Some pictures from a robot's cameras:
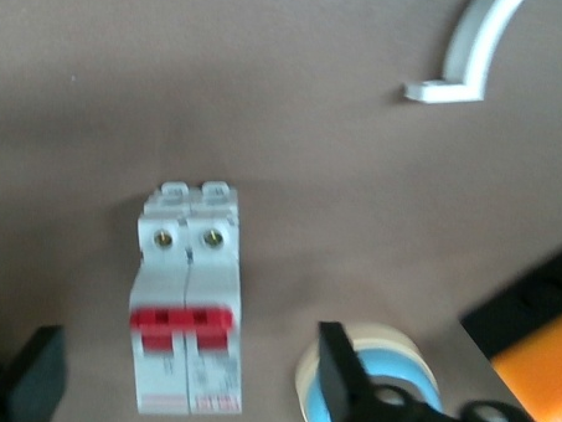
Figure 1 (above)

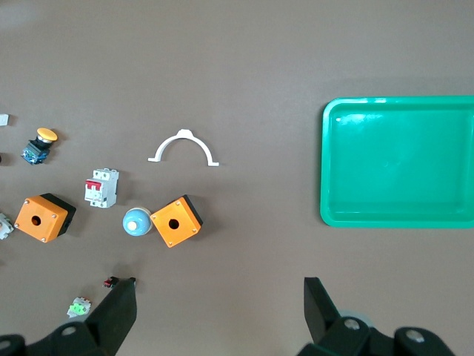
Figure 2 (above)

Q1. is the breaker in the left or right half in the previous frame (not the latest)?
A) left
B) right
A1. A

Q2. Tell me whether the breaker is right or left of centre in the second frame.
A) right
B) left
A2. B

